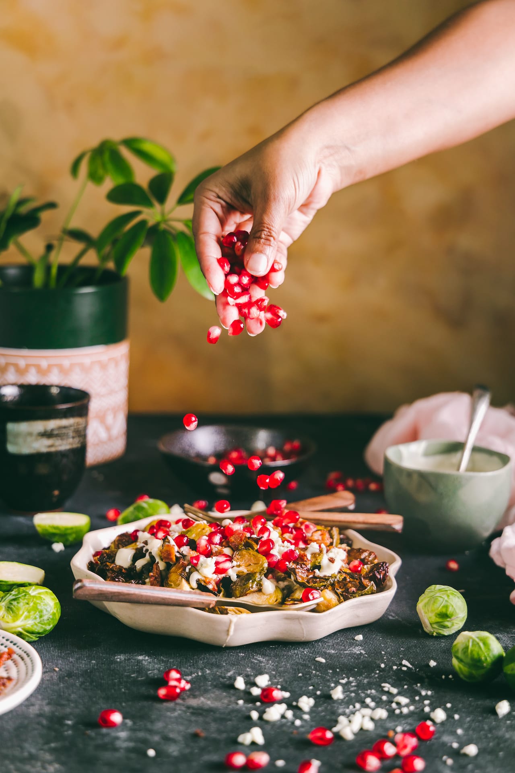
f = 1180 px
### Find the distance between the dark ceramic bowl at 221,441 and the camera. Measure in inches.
about 45.1 in

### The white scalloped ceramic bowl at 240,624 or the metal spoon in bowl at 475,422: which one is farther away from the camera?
the metal spoon in bowl

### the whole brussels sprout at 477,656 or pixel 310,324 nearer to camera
the whole brussels sprout at 477,656

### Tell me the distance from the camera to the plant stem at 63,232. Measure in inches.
about 46.5 in

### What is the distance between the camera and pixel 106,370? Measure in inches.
about 46.0 in

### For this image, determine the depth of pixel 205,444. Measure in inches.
about 44.8 in

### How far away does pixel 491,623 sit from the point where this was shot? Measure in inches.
about 34.4 in

